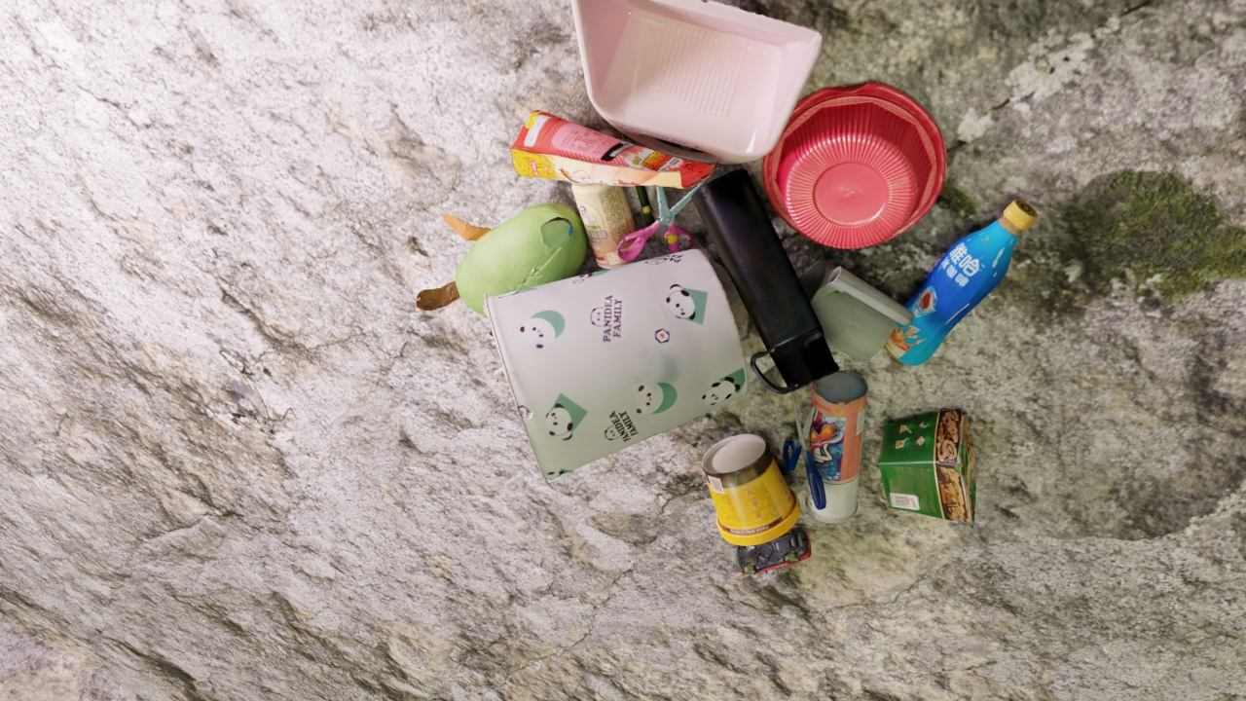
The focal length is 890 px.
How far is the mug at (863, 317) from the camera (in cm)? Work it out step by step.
Opposite edges: (800, 277), (890, 335)
Real span ~ 12.2 cm
Span in the image = sqrt((890 - 800)**2 + (335 - 277)**2) = 107 px
Distance = focal length * real span / span in the image = 890 * 12.2 / 107 = 101.5 cm
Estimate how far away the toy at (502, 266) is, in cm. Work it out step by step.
Opposite edges: (421, 291), (574, 274)
Real span ~ 19.0 cm
Span in the image = sqrt((574 - 421)**2 + (291 - 274)**2) = 154 px
Distance = focal length * real span / span in the image = 890 * 19.0 / 154 = 109.8 cm
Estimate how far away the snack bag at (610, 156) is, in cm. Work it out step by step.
Opposite edges: (521, 128), (699, 183)
Real span ~ 19.9 cm
Span in the image = sqrt((699 - 521)**2 + (183 - 128)**2) = 186 px
Distance = focal length * real span / span in the image = 890 * 19.9 / 186 = 95.2 cm
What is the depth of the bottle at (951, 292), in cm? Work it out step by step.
Opposite edges: (1031, 205), (891, 355)
Real span ~ 22.6 cm
Span in the image = sqrt((1031 - 891)**2 + (355 - 205)**2) = 205 px
Distance = focal length * real span / span in the image = 890 * 22.6 / 205 = 98.1 cm
